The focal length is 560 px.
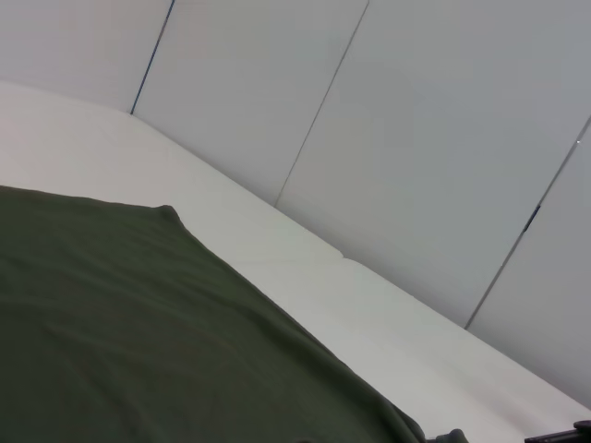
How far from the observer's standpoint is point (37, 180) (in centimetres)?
61.8

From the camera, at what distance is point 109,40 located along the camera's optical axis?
107.3cm

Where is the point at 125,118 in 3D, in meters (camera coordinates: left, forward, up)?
(0.326, 1.122, 0.212)

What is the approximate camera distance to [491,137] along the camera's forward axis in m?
0.85

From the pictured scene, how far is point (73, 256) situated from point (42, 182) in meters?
0.17

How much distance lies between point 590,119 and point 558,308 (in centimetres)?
26.9

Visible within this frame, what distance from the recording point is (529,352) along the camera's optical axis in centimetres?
81.9

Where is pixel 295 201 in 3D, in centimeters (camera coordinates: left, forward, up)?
(-1.2, 101.6, 4.3)

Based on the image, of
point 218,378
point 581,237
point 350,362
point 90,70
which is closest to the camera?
point 218,378

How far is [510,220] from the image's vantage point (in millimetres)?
837

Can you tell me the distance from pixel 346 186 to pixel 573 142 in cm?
34.8

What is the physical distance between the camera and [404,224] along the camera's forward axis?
0.92 metres

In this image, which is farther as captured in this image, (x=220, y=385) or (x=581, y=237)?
(x=581, y=237)

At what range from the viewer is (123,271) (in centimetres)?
50.2

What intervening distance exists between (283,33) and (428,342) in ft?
2.03

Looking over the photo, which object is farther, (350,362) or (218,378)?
(350,362)

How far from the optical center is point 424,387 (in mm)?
567

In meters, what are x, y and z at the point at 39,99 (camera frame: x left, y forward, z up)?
(0.420, 0.955, 0.212)

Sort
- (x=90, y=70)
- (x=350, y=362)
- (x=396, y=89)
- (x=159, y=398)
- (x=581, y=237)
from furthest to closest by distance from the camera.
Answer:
(x=90, y=70) > (x=396, y=89) > (x=581, y=237) > (x=350, y=362) > (x=159, y=398)

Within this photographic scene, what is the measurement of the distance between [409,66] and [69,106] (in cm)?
59.0

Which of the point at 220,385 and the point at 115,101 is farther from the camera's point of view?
the point at 115,101

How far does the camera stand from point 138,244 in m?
0.57

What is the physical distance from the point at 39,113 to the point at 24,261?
1.645 feet
